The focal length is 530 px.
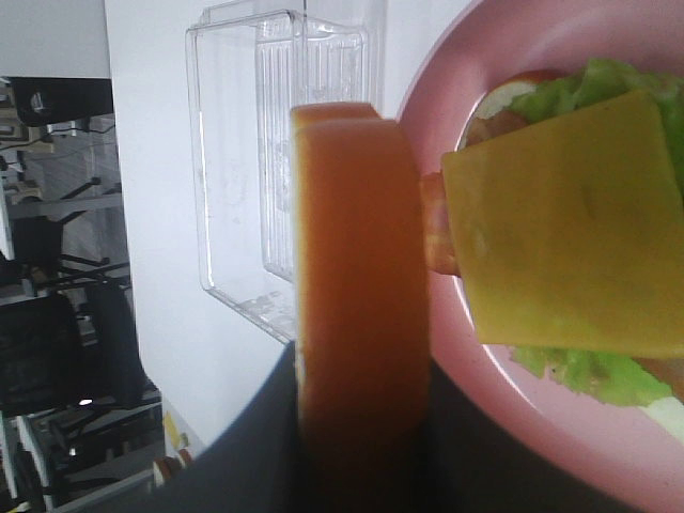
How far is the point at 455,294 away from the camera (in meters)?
0.26

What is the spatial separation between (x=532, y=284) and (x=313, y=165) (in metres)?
0.14

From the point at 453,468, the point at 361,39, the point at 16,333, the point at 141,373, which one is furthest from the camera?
the point at 16,333

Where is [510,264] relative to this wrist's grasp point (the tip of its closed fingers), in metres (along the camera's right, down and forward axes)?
(0.063, -0.021, 0.082)

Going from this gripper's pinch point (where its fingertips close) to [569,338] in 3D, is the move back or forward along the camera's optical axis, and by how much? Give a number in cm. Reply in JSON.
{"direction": "forward", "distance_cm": 6.9}

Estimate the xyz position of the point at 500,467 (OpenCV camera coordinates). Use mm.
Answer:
(20, 30, 69)

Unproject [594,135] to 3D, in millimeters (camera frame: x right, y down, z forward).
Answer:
(80, -32, 170)

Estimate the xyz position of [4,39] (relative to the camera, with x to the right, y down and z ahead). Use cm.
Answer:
(-35.9, -21.0, 57.4)

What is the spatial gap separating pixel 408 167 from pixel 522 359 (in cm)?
15.5

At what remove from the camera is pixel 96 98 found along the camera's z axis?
4.422 feet

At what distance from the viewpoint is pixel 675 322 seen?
0.16 m

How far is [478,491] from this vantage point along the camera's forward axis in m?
0.06

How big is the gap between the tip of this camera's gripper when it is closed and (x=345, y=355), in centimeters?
4.7

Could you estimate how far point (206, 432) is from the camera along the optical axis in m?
0.59

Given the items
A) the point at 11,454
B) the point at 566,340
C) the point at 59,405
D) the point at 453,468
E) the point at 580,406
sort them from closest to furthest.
1. the point at 453,468
2. the point at 566,340
3. the point at 580,406
4. the point at 59,405
5. the point at 11,454

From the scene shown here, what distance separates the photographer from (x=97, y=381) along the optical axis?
228.0 centimetres

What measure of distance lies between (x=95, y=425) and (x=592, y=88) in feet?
7.91

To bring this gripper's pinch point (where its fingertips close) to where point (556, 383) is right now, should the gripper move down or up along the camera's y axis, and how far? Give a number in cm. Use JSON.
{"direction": "down", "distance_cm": 3.0}

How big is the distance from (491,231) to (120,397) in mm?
2122

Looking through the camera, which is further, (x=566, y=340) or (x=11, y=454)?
(x=11, y=454)

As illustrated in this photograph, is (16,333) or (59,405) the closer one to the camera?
(16,333)

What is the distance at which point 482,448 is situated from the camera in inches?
2.93

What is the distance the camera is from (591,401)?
0.21 metres

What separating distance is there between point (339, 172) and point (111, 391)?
7.610 ft

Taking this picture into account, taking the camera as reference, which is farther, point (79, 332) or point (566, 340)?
point (79, 332)

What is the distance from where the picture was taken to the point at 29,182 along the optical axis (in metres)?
4.57

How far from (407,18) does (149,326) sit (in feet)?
1.81
